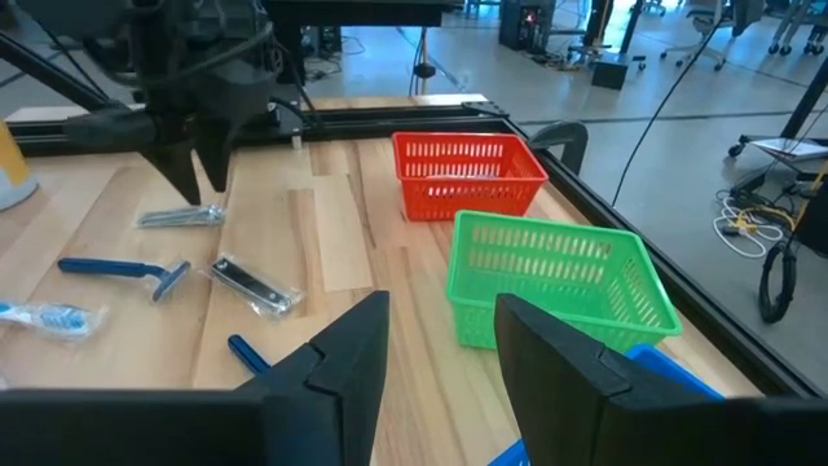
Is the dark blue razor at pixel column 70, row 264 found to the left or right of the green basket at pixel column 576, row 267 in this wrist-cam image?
left
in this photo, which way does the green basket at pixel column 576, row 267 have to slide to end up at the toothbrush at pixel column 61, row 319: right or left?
left
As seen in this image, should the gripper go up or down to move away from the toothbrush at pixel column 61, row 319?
up
